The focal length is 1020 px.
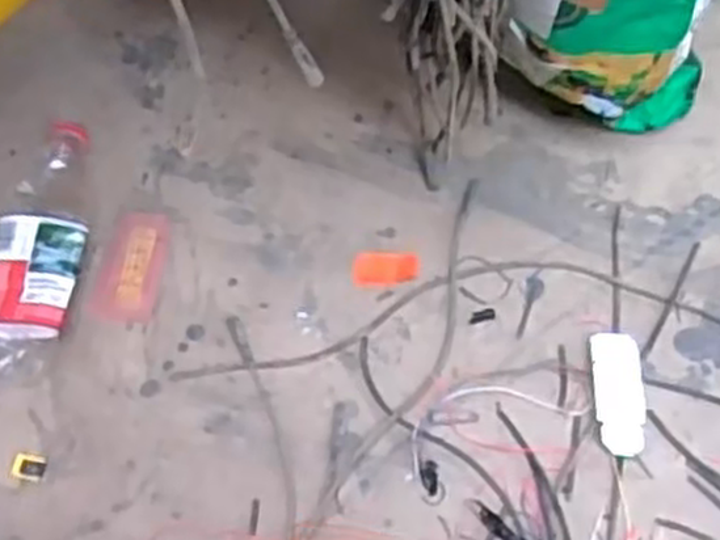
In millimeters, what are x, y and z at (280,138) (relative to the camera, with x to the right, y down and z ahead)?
(-66, -108, 842)

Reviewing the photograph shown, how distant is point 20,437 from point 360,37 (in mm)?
426

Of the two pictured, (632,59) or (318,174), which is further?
(318,174)

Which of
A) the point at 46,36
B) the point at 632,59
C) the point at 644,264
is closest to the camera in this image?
the point at 632,59

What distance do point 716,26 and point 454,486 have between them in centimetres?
46.4

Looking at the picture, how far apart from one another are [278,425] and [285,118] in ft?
0.855

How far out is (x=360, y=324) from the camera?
778 millimetres

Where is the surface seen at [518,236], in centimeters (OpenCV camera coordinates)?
(12.6, -2.7, 80.7)

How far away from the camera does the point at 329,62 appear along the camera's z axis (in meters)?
0.868

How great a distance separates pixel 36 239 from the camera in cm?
76.7

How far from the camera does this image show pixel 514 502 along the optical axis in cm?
72.5

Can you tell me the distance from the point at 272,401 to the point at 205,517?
0.310 feet

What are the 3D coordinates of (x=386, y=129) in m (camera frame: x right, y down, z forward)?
(0.022, -0.117, 0.847)

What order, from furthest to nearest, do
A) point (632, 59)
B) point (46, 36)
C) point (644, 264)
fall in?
point (46, 36) > point (644, 264) > point (632, 59)

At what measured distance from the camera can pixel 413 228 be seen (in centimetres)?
80.8

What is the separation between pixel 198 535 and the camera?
28.28 inches

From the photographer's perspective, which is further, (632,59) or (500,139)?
(500,139)

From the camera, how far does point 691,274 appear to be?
2.605ft

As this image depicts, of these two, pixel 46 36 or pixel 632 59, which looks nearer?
pixel 632 59

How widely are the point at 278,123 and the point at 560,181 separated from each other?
236mm

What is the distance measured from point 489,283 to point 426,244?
0.192ft

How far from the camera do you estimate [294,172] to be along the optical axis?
0.831m

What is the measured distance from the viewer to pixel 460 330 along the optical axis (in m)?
0.778
